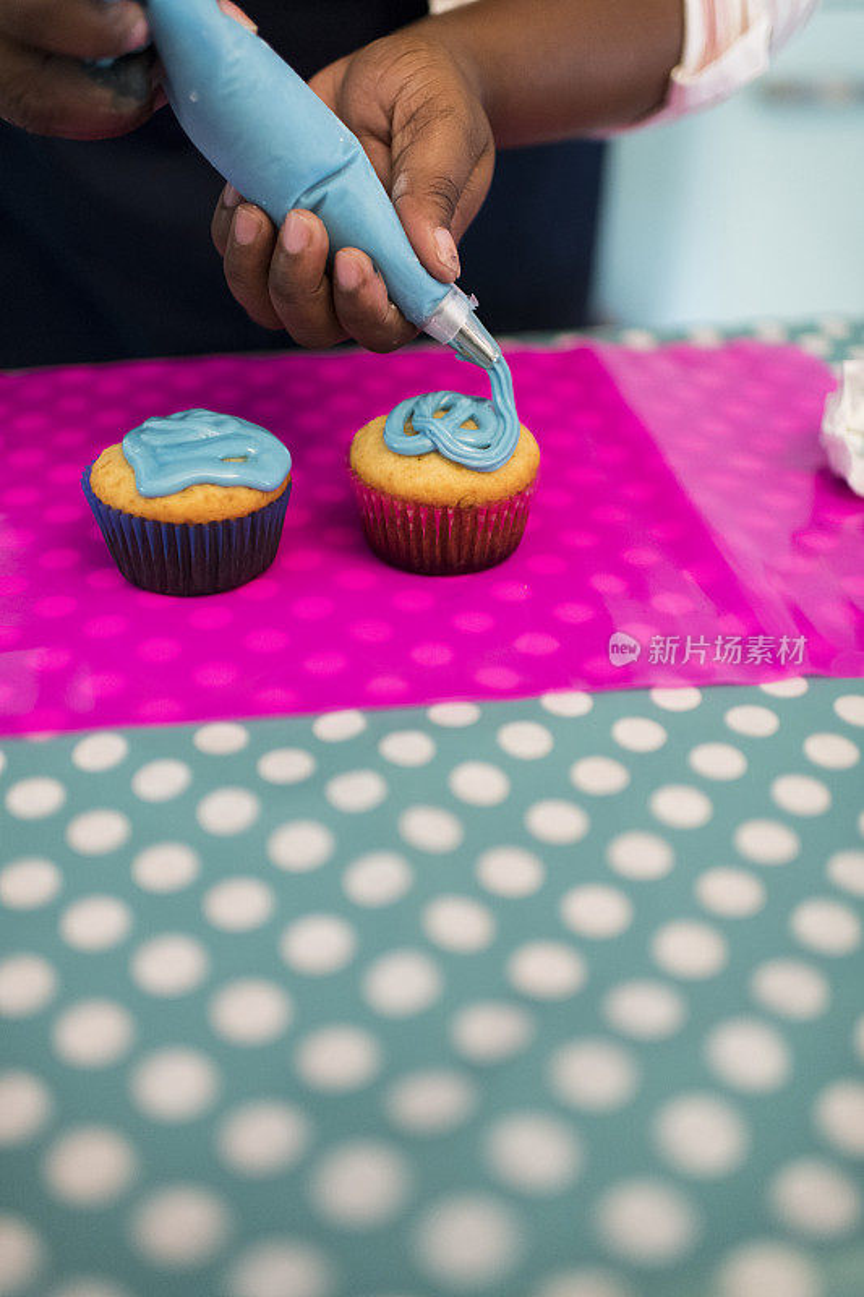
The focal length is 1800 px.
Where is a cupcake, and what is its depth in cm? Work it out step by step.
Position in the image: (444, 482)
Endpoints: (372, 548), (516, 417)
Apparent span = sqrt((516 - 372)^2 + (548 - 417)^2) = 195 px
Physical span: about 6.9 cm
Depth = focal length * physical span / apparent span = 1800 * 6.9 / 195 = 63.7 cm
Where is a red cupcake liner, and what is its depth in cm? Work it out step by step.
Position in the image: (441, 530)
Endpoints: (363, 527), (521, 535)
Apparent span = sqrt((521 - 363)^2 + (535 - 527)^2) = 158 px
Physical span: about 5.6 cm
Depth = focal length * physical span / apparent span = 1800 * 5.6 / 158 = 63.8 cm
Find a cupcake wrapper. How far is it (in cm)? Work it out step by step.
Position in the image: (190, 547)
Endpoints: (106, 542), (276, 550)
Apparent span = sqrt((276 - 106)^2 + (550 - 542)^2) = 170 px
Physical span: about 5.9 cm
Depth = focal length * physical span / apparent span = 1800 * 5.9 / 170 = 62.5 cm
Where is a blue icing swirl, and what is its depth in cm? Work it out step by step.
Position in the image: (203, 453)
Endpoints: (124, 451), (290, 458)
Apparent span = sqrt((290 - 124)^2 + (458 - 451)^2) = 166 px
Physical span: about 5.9 cm
Depth = focal length * physical span / apparent span = 1800 * 5.9 / 166 = 64.0 cm
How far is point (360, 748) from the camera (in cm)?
56.1
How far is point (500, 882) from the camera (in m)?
0.52
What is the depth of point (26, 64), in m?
0.55
